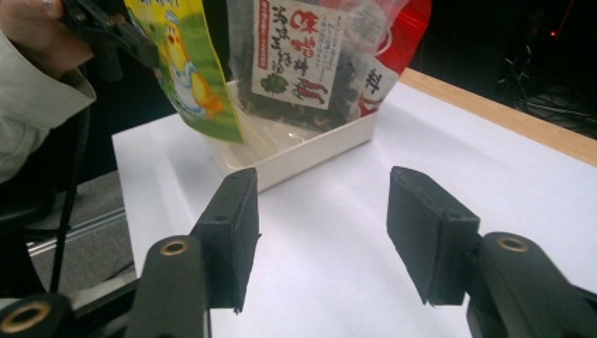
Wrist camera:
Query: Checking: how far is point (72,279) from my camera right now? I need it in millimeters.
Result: 1117 mm.
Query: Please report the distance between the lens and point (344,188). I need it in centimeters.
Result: 37.3 cm.
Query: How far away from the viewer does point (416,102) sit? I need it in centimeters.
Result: 51.6 cm.
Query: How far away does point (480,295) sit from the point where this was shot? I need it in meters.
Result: 0.066 m.
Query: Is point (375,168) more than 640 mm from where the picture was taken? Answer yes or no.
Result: No.
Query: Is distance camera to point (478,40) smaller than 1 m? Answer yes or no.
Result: No.
